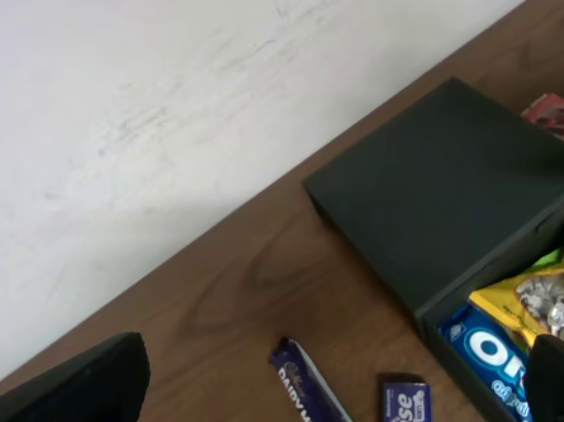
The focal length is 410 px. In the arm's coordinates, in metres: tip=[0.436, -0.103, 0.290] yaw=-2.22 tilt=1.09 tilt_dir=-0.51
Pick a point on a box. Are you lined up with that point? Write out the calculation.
Box: at (449, 197)
Spot straight below the gripper: below the picture
Offset right in the picture ≈ 0.051 m
Offset up in the picture ≈ 0.191 m
Picture right, in the arm's axes = (cos(yaw), sin(yaw)) = (cos(-2.22), sin(-2.22)) = (-0.605, -0.797)
Picture up, in the arm's axes = (-sin(yaw), cos(yaw)) = (0.797, -0.605)
Move = offset right · picture right + offset up · picture up = 0.051 · (-0.605, -0.797) + 0.191 · (0.797, -0.605) = (0.121, -0.156) m
Target = tip + move = (0.436, -0.103) + (0.121, -0.156) = (0.557, -0.259) m
Distance to move = √(0.121² + (-0.156)²) = 0.197 m
Lined up (within 0.02 m)? 0.197 ≥ 0.02, so no
